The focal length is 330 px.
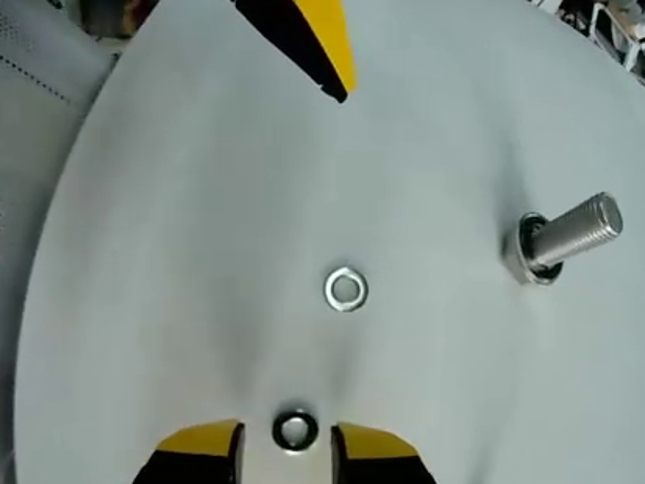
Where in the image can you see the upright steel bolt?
(566,234)

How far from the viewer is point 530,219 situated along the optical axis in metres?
0.14

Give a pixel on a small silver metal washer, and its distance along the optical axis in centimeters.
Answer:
[330,297], 13.6 centimeters

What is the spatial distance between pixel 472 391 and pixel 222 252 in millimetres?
129

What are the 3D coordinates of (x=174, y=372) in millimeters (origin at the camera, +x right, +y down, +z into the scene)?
(-60, 53, 119)

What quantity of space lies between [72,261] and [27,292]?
0.118 feet

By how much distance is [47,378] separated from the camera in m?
0.11

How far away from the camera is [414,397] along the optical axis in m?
0.13

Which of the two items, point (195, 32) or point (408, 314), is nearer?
point (408, 314)

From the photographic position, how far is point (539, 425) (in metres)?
0.13

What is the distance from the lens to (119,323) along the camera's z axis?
0.12 metres

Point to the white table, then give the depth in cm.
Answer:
(231, 213), 14.4 cm

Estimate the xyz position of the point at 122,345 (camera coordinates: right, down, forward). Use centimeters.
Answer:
(-8.6, 4.4, 11.9)

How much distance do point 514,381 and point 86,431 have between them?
8.11 inches

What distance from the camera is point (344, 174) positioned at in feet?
0.51

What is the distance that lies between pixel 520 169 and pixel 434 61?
90 mm

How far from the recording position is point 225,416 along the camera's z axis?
0.12 meters

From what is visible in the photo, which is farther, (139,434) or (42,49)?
(42,49)

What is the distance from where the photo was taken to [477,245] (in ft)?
0.50
